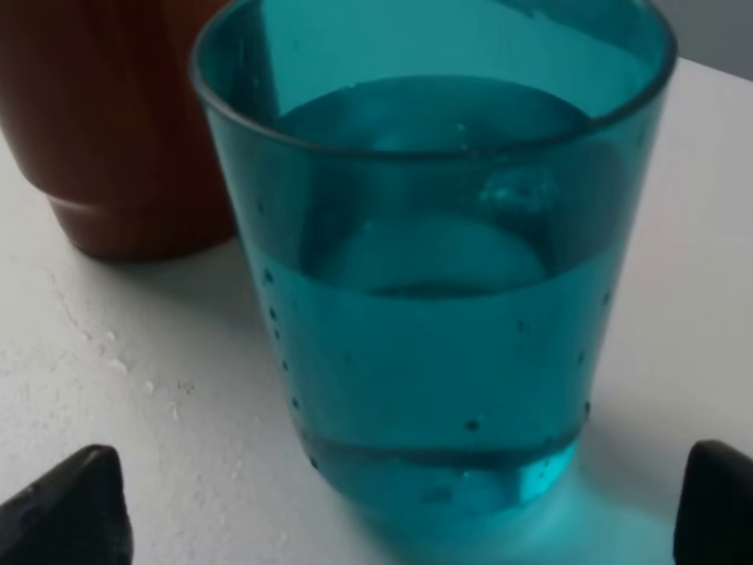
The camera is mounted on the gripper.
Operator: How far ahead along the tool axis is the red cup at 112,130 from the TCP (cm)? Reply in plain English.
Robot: Along where the gripper points, the separation between its tips and the red cup at 112,130 is 9.5 cm.
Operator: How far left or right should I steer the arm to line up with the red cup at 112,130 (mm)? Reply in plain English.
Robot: The off-center distance of the red cup at 112,130 from the gripper centerline is 70 mm left.
